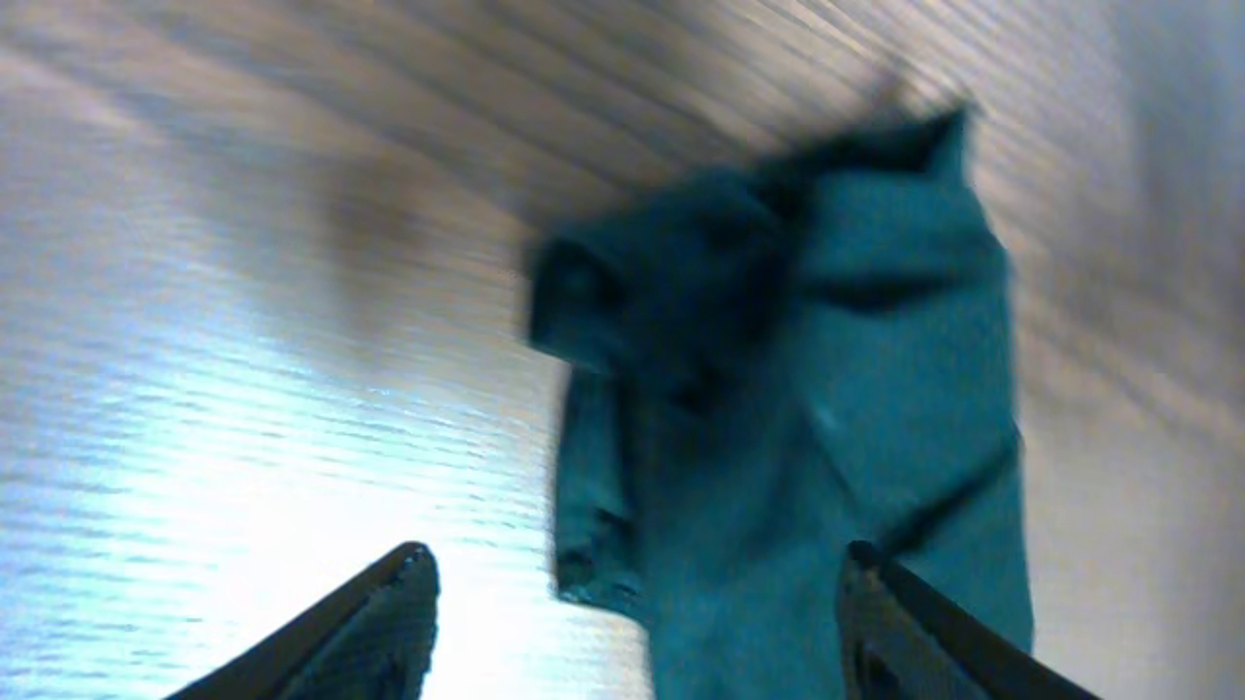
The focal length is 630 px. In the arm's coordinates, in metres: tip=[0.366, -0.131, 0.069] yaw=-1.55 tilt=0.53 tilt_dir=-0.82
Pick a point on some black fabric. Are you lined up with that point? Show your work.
Black fabric: pixel (771, 310)
Where the gripper would land: (502, 444)
Error right in the image ≈ 0.065 m
Error up in the image ≈ 0.037 m
Image right, in the arm's axes = (cos(yaw), sin(yaw)) = (cos(-1.55), sin(-1.55)) = (0.021, -1.000)
Image up, in the arm's axes = (-sin(yaw), cos(yaw)) = (1.000, 0.021)
Move = error right × image right + error up × image up = 0.065 × (0.021, -1.000) + 0.037 × (1.000, 0.021) = (0.038, -0.064) m
Goal = tip + move = (0.366, -0.131) + (0.038, -0.064) = (0.404, -0.195) m
Length of the move = √(0.038² + (-0.064)²) = 0.074 m
Lined up (within 0.02 m)? 0.074 ≥ 0.02, so no
